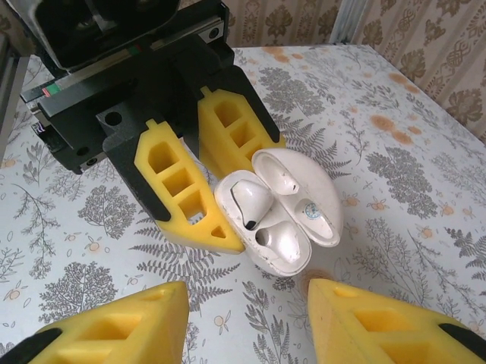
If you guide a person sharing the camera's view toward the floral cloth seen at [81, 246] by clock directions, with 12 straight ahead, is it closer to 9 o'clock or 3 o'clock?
9 o'clock.
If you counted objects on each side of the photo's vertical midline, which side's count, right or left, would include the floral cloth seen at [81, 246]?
Left.
